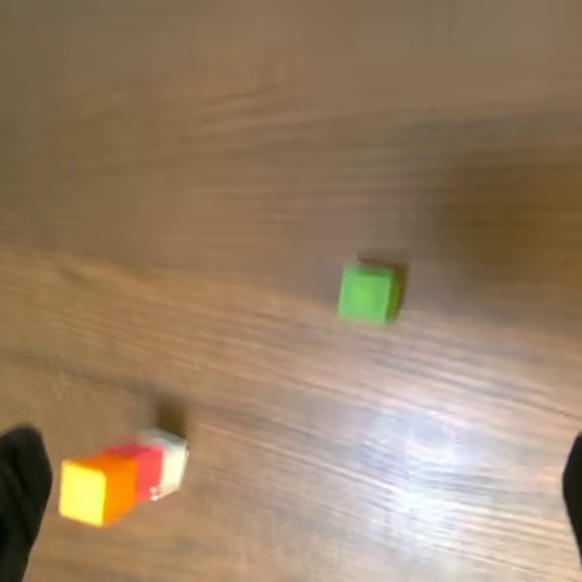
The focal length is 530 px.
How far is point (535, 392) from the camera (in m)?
0.285
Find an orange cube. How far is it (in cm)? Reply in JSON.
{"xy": [99, 477], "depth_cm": 27.4}
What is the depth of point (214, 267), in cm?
37.2
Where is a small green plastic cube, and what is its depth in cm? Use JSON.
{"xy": [372, 285], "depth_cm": 30.7}
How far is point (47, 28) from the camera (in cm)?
47.8
